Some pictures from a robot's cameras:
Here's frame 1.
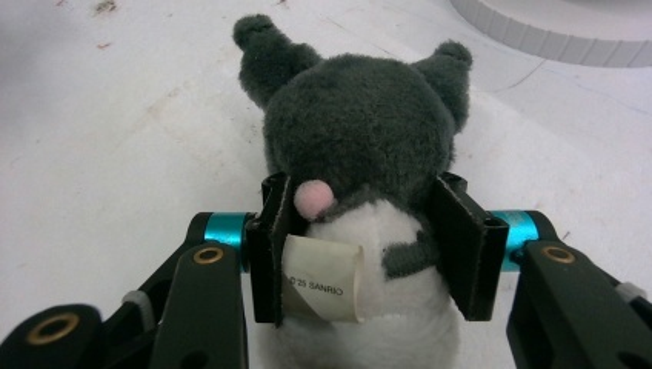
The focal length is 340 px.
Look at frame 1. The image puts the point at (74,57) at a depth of 10 inches.
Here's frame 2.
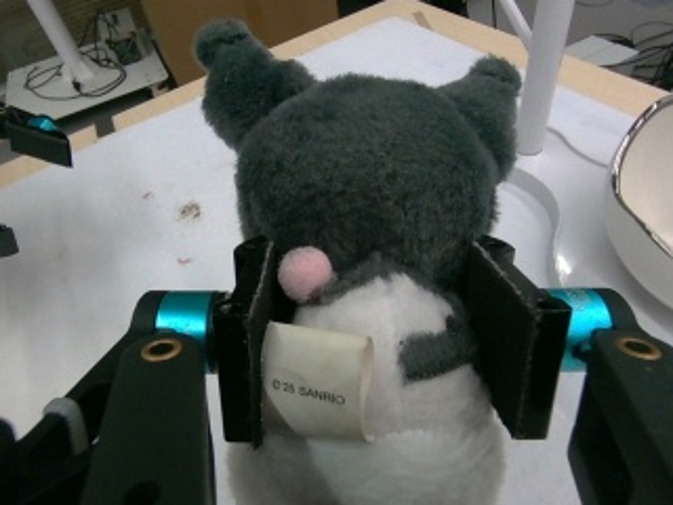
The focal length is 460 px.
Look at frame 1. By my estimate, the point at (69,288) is 6 inches from the camera.
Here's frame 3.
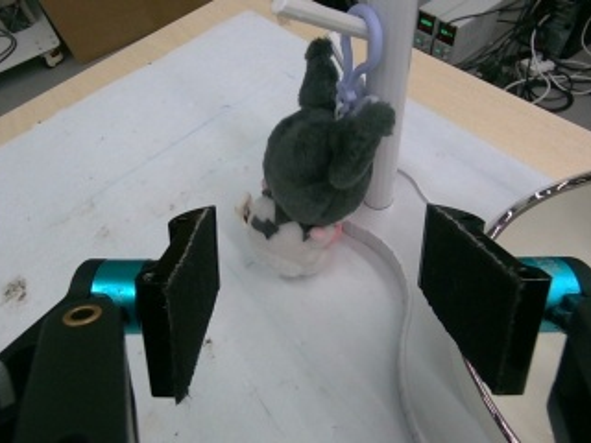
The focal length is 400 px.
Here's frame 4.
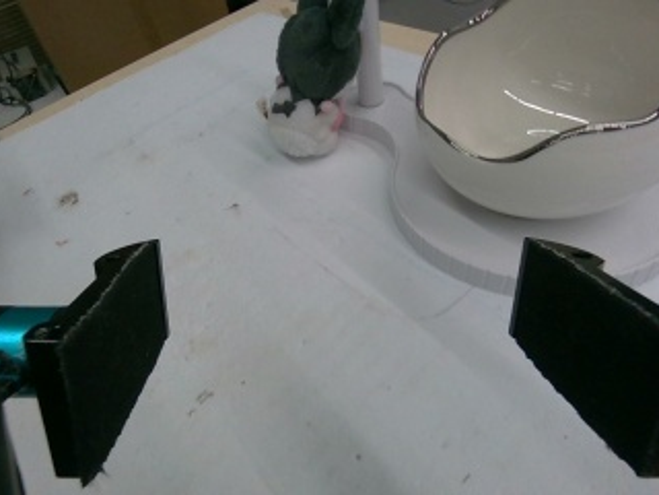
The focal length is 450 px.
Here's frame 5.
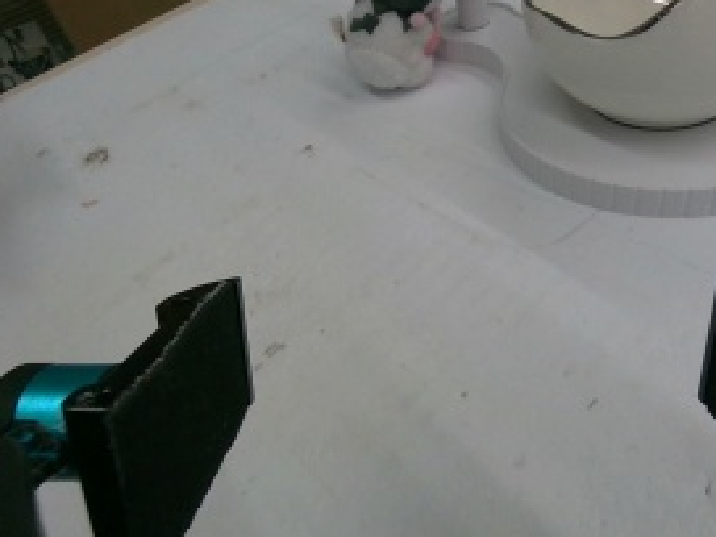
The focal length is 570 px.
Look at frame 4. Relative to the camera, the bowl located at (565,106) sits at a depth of 11 inches.
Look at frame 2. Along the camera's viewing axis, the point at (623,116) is 15 inches out.
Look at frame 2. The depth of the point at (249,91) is 4 inches.
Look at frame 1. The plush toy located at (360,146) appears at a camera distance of 3 inches.
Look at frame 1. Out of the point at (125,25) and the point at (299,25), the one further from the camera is the point at (125,25).
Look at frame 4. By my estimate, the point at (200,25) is 71 inches from the camera.
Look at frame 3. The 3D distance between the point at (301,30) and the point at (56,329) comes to 17 inches.
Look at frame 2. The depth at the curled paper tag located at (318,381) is 3 inches.
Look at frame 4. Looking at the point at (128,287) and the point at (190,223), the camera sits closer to the point at (128,287).
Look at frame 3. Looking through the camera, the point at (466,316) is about 3 inches away.
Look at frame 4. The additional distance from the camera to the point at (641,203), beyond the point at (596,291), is 7 inches.
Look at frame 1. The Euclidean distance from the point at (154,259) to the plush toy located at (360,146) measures 5 inches.
